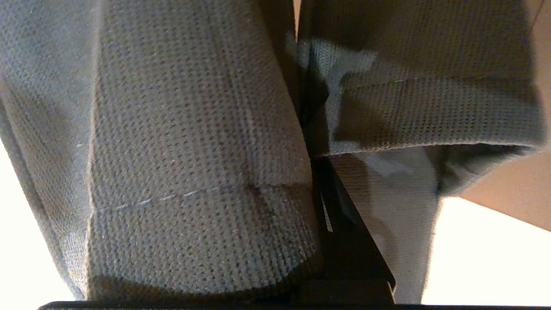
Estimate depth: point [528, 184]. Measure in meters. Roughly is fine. 0.19
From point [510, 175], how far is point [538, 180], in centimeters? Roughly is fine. 2
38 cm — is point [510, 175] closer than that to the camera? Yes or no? Yes
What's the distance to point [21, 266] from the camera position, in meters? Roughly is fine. 0.38
